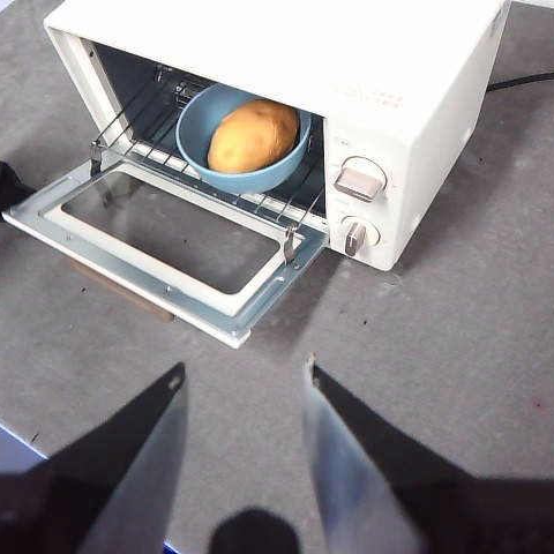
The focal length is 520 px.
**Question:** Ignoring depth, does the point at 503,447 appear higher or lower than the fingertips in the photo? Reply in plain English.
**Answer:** The point at 503,447 is lower in the photo.

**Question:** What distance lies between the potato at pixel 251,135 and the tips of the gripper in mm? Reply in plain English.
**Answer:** Measured at the fingertips, my distance to the potato at pixel 251,135 is 348 millimetres.

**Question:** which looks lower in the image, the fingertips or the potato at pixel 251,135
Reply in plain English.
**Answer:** In the image, the fingertips appear lower than the potato at pixel 251,135.

